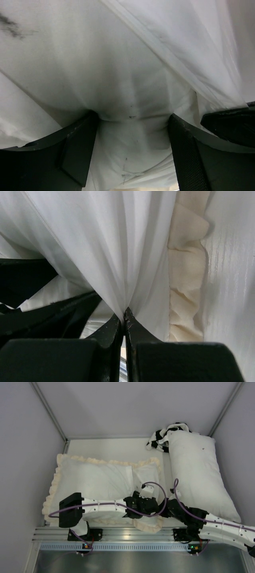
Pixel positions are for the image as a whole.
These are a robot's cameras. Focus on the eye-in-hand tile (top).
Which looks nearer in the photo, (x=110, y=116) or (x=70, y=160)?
(x=70, y=160)

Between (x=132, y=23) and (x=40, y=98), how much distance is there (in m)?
0.091

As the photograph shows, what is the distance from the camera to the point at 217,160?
6.3 cm

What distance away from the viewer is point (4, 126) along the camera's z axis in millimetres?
125

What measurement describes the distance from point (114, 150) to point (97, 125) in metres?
0.029

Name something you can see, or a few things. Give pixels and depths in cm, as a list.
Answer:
- pillow (131, 117): 13.7 cm

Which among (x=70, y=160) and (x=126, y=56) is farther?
(x=126, y=56)

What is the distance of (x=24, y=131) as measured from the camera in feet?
0.424

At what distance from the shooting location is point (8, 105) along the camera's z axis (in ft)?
0.387

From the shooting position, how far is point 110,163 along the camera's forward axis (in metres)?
0.151

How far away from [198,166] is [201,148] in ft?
0.038

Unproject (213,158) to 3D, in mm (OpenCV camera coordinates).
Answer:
(36, 27, 65)

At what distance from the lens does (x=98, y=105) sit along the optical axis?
0.430 feet

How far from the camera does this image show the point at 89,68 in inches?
4.62

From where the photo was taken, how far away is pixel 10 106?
0.119 m

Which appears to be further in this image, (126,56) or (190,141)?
(126,56)

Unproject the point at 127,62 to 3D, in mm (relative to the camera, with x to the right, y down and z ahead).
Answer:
(-2, -25, 118)

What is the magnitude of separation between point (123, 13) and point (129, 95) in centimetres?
6.0
